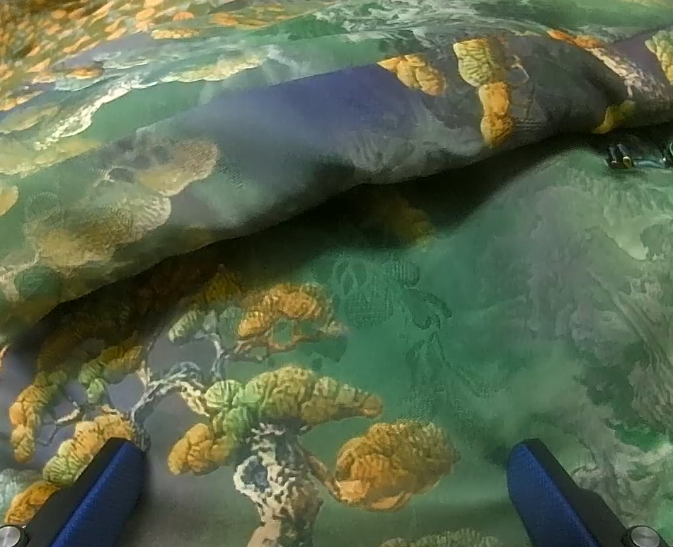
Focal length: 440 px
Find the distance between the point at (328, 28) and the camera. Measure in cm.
The depth is 17.3 centimetres.

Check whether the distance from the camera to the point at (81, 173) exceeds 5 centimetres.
yep

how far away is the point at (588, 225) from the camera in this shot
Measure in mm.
About 118 millimetres from the camera.

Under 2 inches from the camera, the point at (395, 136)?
nope

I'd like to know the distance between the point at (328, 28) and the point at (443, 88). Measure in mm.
approx 81 millimetres

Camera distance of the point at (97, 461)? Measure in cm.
Maybe 7.8 centimetres.

